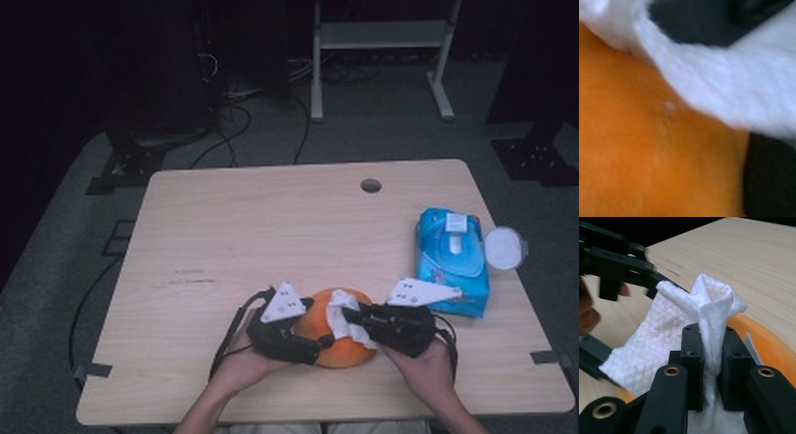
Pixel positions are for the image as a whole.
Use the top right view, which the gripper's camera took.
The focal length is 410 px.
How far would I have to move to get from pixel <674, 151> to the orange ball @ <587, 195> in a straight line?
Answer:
Straight line: 2 centimetres.
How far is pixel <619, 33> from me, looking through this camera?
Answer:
It's 10 centimetres away.
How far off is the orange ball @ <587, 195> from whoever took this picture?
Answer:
Approximately 9 centimetres.
